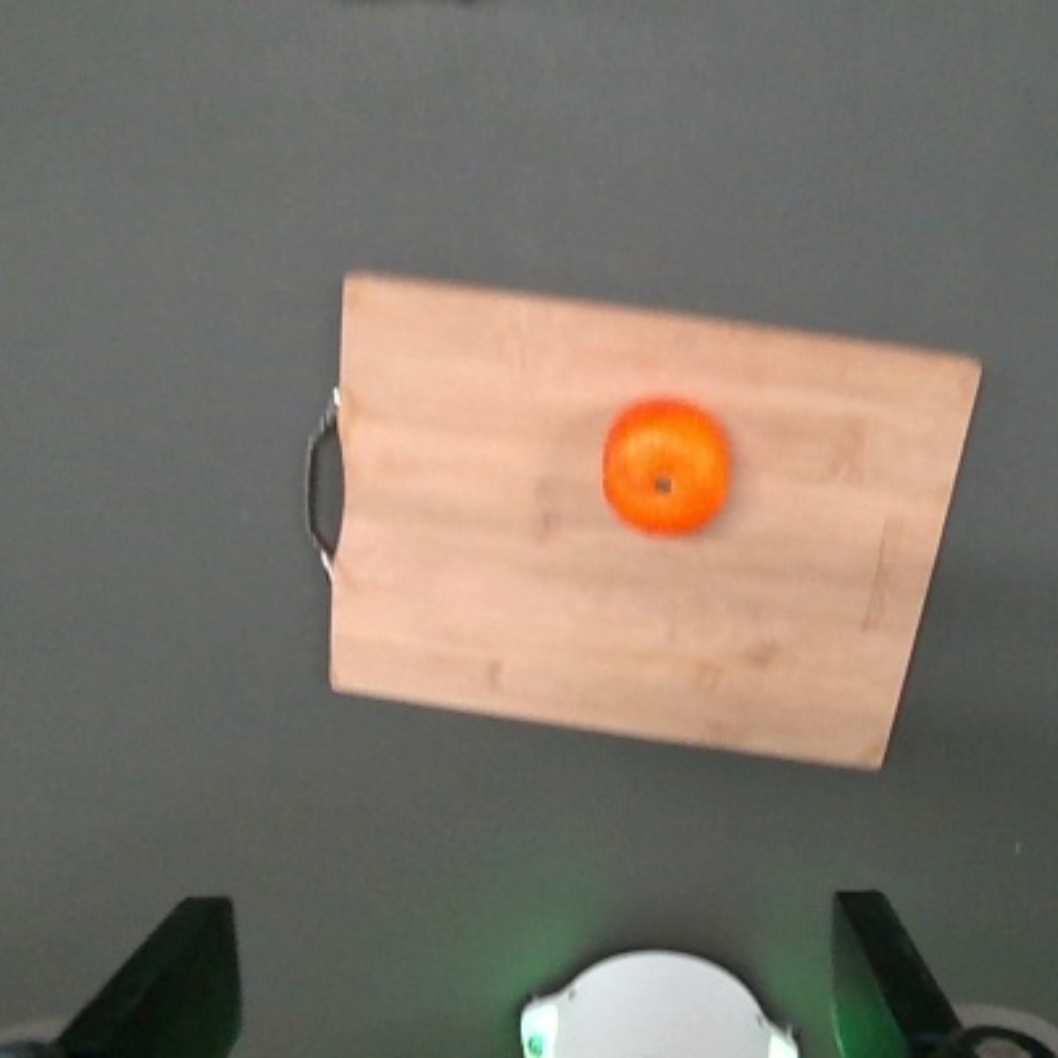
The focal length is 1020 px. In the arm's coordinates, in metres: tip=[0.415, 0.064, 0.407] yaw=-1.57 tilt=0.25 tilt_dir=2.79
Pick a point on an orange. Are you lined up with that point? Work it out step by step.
Orange: pixel (667, 451)
Spot straight below the gripper: (641, 477)
Gap right in the image: about 0.012 m
Gap up in the image: about 0.013 m
Image right, in the arm's axes = (cos(yaw), sin(yaw)) = (cos(-1.57), sin(-1.57)) = (0.001, -1.000)
Image up, in the arm's axes = (-sin(yaw), cos(yaw)) = (1.000, 0.001)
Move = gap right * image right + gap up * image up = 0.012 * (0.001, -1.000) + 0.013 * (1.000, 0.001) = (0.013, -0.012) m
New position = tip + move = (0.415, 0.064) + (0.013, -0.012) = (0.428, 0.052) m
Distance to move = sqrt(0.013^2 + (-0.012)^2) = 0.018 m
Lined up (within 0.02 m)? 0.018 < 0.02, so yes
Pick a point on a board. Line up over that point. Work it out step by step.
Board: pixel (493, 588)
Spot straight below the gripper: (641, 477)
Gap right in the image: about -0.087 m
Gap up in the image: about -0.077 m
Image right, in the arm's axes = (cos(yaw), sin(yaw)) = (cos(-1.57), sin(-1.57)) = (0.001, -1.000)
Image up, in the arm's axes = (-sin(yaw), cos(yaw)) = (1.000, 0.001)
Move = gap right * image right + gap up * image up = -0.087 * (0.001, -1.000) + (-0.077) * (1.000, 0.001) = (-0.077, 0.087) m
New position = tip + move = (0.415, 0.064) + (-0.077, 0.087) = (0.338, 0.151) m
Distance to move = sqrt((-0.077)^2 + 0.087^2) = 0.116 m
Already lined up (within 0.02 m)? 0.116 >= 0.02, so no
